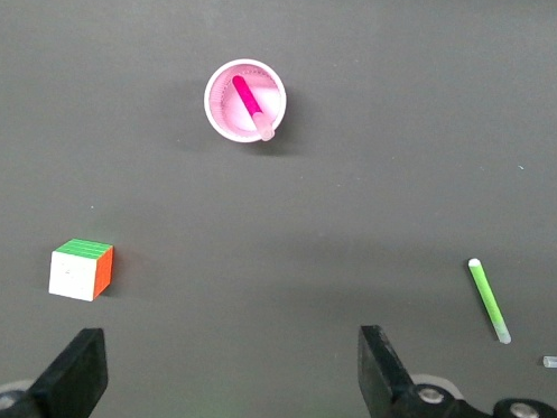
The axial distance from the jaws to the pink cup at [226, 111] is 0.42 m.
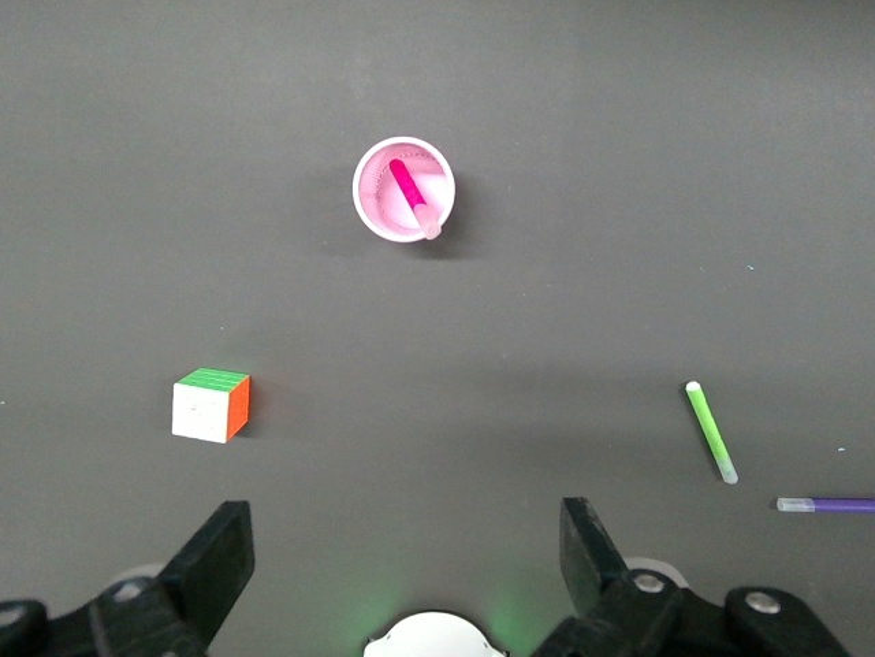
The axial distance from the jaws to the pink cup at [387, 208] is 0.41 m.
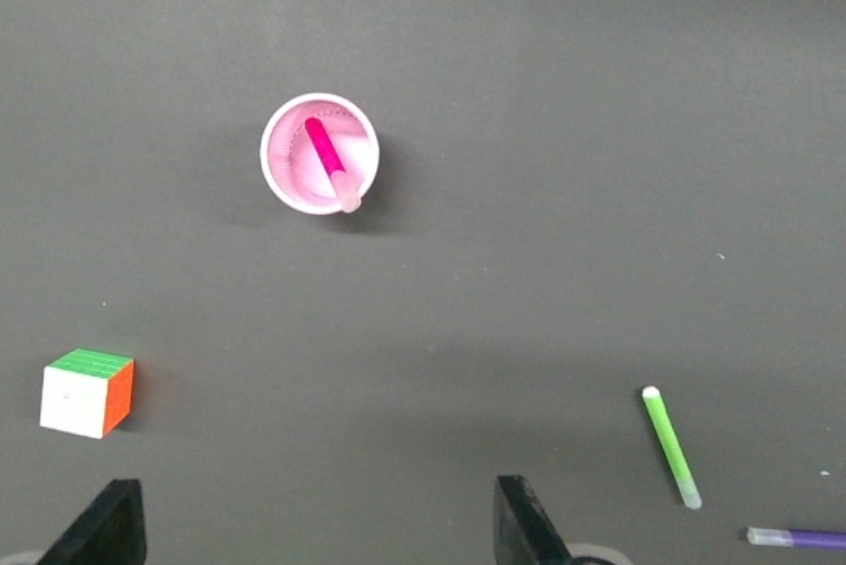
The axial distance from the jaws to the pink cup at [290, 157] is 0.40 m.
